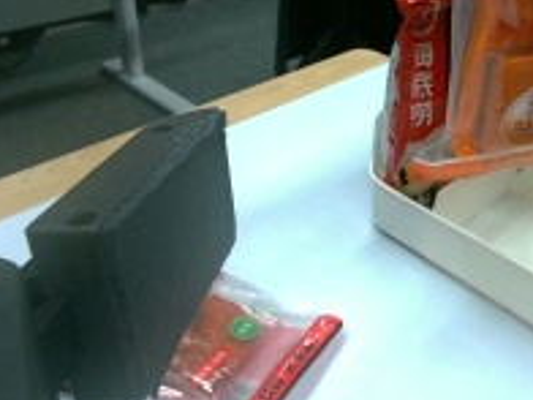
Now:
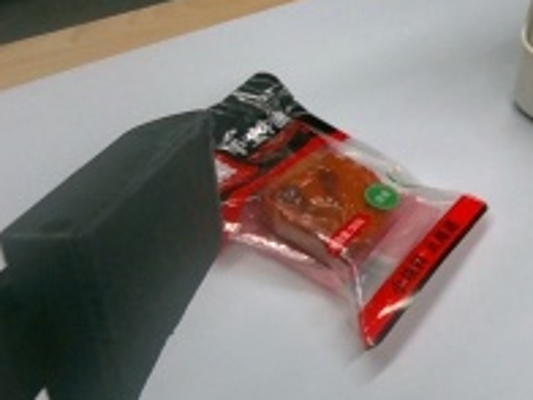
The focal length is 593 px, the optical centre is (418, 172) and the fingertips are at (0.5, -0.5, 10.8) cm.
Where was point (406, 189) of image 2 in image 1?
[269, 317]
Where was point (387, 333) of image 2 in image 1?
out of view
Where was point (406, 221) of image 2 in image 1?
[270, 346]
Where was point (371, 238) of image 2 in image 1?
[231, 367]
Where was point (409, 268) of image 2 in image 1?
[267, 389]
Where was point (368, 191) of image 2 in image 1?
[232, 325]
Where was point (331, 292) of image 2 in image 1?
out of view
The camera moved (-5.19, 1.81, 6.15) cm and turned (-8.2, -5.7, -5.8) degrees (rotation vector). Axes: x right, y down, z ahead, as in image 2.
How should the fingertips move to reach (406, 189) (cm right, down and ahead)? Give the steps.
Match in image 1: (269, 317)
Lens distortion: small
With the camera's turn undone = (269, 317) rotated by (8.2, 5.7, 5.8) degrees = (324, 216)
Shift in x = 324 − 406 = -82 px
Pixels from centre = 324 − 418 = -94 px
Depth = (focal length × move right − pixels from centre × move ahead) ÷ shift = (593 × (-5.19) − (-94) × 6.15) ÷ (-82) = (-3077.67 − (-578.1)) ÷ (-82) = -2499.57 ÷ (-82) = 30.5 cm
Right of the camera = (x − centre x) × depth ÷ focal length = (406 − 418) × 30.5 ÷ 593 = -0.6 cm
Down from the camera = (y − centre y) × depth ÷ focal length = (189 − 172) × 30.5 ÷ 593 = 0.9 cm
From the fingertips = (right, down, depth) − fingertips = (-0.6, 0.9, 30.5) − (0.5, -0.5, 10.8) = (-1.1, 1.4, 19.7) cm
Would the fingertips close on that exact spot? no
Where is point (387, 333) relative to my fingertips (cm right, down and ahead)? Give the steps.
Match in image 1: out of view, so can't triangulate
Depth by eye ≈ 24.4 cm
Right of the camera = (x − centre x) × depth ÷ focal length = (387 − 418) × 24.4 ÷ 593 = -1.3 cm
Down from the camera = (y − centre y) × depth ÷ focal length = (333 − 172) × 24.4 ÷ 593 = 6.6 cm
From the fingertips = (right, down, depth) − fingertips = (-1.3, 6.6, 24.4) − (0.5, -0.5, 10.8) = (-1.8, 7.1, 13.6) cm
Would the fingertips close on that exact spot? no
